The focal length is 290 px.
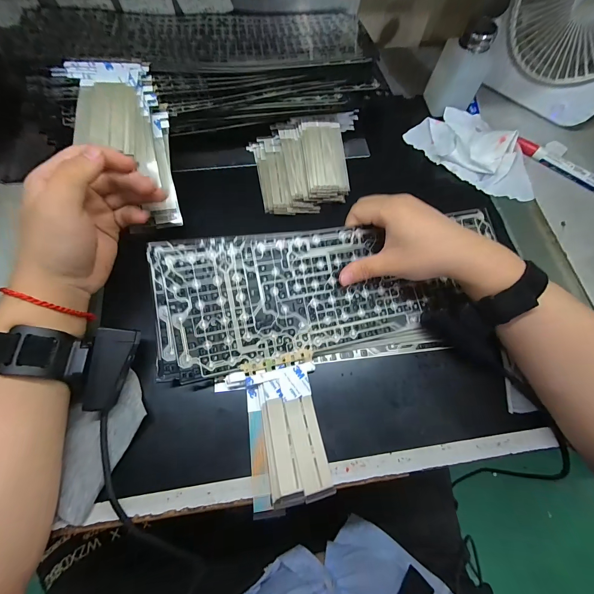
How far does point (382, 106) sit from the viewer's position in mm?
411

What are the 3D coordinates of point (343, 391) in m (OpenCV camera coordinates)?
(0.046, 0.093, 0.287)

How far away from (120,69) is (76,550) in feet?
2.013

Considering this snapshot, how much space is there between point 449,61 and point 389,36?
0.685 feet

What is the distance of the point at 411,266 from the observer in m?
0.278

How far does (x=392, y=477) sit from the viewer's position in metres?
0.262

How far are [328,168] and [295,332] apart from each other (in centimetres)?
20.9

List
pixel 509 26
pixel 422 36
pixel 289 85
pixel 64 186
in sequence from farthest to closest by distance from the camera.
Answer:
1. pixel 422 36
2. pixel 509 26
3. pixel 289 85
4. pixel 64 186

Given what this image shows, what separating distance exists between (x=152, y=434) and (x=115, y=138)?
271 millimetres

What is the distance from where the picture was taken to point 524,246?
1.197 ft

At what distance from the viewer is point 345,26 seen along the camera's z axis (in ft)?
1.217

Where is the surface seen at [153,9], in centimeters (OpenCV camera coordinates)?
(-17.8, -35.7, 36.8)

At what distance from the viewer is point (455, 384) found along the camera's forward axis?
29.6 cm

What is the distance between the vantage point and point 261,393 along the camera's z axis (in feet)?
0.908

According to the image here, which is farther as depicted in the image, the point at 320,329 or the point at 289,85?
the point at 289,85

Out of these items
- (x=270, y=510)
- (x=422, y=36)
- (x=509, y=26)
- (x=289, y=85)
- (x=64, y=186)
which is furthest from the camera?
(x=422, y=36)

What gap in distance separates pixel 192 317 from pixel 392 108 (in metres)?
0.395

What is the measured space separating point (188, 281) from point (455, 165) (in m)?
0.379

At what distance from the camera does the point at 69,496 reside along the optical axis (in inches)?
9.45

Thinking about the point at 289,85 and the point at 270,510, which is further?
the point at 289,85

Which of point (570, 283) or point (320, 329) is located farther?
point (570, 283)

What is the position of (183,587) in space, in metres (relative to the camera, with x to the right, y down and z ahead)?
(-0.141, 0.363, 0.365)

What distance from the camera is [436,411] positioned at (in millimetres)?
285
